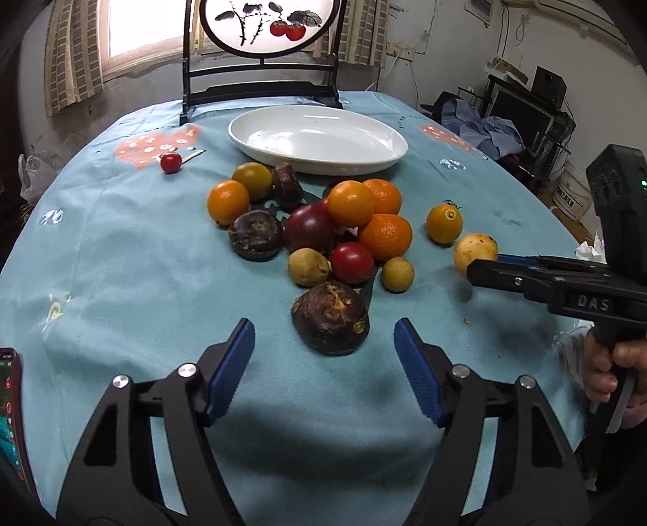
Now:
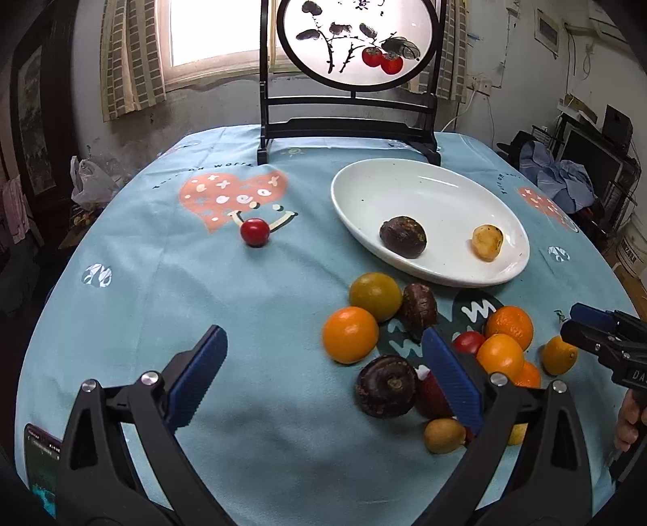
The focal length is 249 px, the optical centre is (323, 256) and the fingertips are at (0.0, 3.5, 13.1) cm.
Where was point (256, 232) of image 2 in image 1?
[171, 161]
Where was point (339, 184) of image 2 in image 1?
[237, 123]
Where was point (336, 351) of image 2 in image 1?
[215, 212]
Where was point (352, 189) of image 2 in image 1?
[250, 127]
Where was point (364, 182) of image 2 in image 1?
[262, 123]
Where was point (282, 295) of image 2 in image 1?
[187, 193]
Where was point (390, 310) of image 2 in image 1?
[261, 186]
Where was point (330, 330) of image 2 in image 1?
[211, 196]
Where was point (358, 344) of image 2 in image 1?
[230, 204]
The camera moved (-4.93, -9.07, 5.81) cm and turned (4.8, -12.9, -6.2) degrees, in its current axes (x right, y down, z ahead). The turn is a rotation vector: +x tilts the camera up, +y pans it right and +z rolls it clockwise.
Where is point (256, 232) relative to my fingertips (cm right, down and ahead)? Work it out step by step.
In image 1: (171, 161)
Lens distortion: too large to triangulate
Depth by eye ≈ 24.1 cm
Right of the camera ≈ -6.7 cm
Down from the camera ≈ -2.4 cm
Offset = (right, down, depth) − fingertips = (-6.7, -2.4, 24.1) − (0.0, 3.5, 13.1) = (-6.7, -5.9, 11.0) cm
If I closed now, would that point be between the fingertips? no
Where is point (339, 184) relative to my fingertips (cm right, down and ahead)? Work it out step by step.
In image 1: (237, 123)
Lens distortion: too large to triangulate
Depth by eye ≈ 29.1 cm
Right of the camera ≈ 1.9 cm
Down from the camera ≈ -8.7 cm
Offset = (right, down, depth) − fingertips = (1.9, -8.7, 29.1) − (0.0, 3.5, 13.1) = (1.9, -12.2, 16.0) cm
If I closed now, would that point be between the fingertips? no
